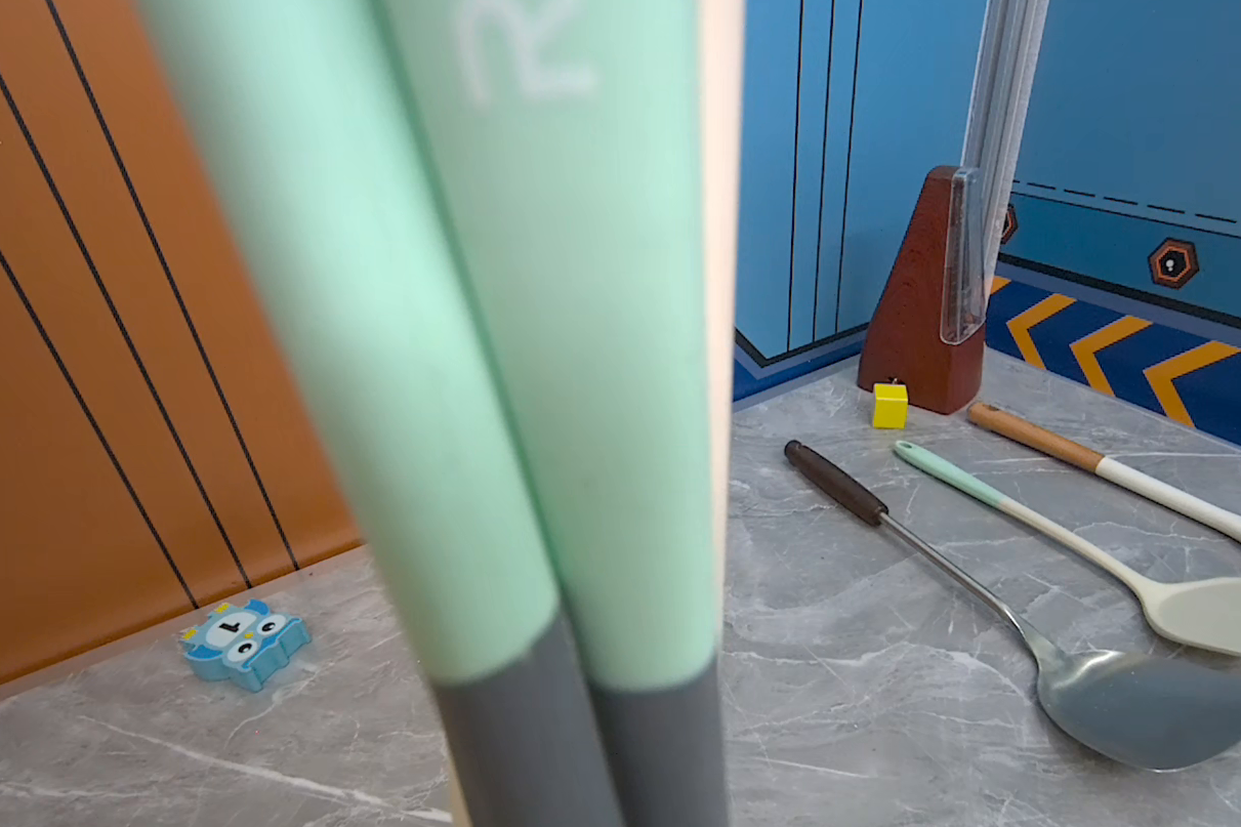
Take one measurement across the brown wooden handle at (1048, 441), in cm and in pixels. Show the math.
True span: about 11.8 cm
Edges: (970, 408), (1098, 463)
Apparent span = sqrt((1098 - 970)^2 + (463 - 408)^2) = 139 px
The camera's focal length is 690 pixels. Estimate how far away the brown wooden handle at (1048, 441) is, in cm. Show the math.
Distance from the camera = focal length * true span / apparent span = 690 * 11.8 / 139 = 58.6 cm
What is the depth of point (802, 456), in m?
0.603
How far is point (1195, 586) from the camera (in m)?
0.465
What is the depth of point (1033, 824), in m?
0.351
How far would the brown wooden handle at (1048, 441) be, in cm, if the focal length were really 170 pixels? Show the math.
Distance from the camera = focal length * true span / apparent span = 170 * 11.8 / 139 = 14.4 cm
